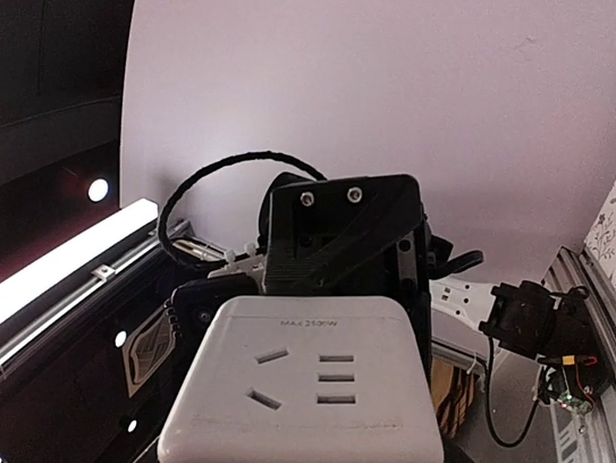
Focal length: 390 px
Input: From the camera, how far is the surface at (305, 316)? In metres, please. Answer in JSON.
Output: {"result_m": 0.101}
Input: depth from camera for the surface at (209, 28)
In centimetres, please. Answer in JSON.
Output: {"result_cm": 65.1}
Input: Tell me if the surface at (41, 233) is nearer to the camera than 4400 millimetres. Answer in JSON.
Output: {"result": true}
